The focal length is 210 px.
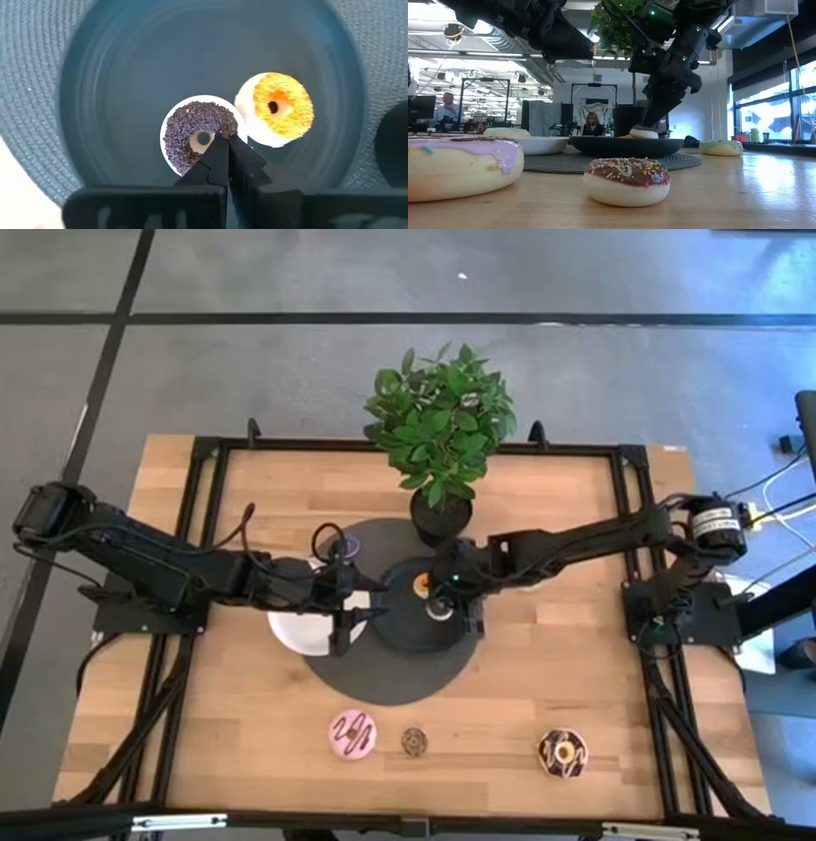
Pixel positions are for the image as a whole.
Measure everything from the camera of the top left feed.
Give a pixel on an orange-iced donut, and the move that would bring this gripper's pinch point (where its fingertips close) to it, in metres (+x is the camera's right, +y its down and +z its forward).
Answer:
[280, 109], offset (0.039, -0.022, 0.023)

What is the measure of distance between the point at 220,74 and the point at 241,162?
0.09 m

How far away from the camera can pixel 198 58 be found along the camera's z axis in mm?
152

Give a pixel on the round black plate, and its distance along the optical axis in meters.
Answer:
[115, 76], 0.145 meters

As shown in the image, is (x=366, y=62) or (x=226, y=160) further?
(x=366, y=62)

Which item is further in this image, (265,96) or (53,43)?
(53,43)

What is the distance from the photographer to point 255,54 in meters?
0.15

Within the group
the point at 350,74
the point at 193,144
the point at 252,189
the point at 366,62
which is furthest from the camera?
the point at 366,62

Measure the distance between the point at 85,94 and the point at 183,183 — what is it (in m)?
0.11

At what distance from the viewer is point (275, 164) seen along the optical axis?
146 mm

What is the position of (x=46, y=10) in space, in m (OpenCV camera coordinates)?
(-0.121, -0.081, 0.158)

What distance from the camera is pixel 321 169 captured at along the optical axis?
0.14 metres

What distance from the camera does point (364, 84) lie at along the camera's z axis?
0.438 feet

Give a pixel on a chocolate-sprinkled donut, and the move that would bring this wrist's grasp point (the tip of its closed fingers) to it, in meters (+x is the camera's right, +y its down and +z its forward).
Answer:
(199, 134), offset (-0.013, -0.007, 0.008)

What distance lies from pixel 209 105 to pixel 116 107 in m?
0.07

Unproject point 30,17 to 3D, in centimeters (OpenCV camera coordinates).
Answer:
(-13.2, -7.5, 15.7)

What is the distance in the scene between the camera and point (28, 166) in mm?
147

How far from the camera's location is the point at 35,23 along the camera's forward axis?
0.16 metres

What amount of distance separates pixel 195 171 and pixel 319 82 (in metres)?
0.13

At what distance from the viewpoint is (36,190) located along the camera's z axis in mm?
146
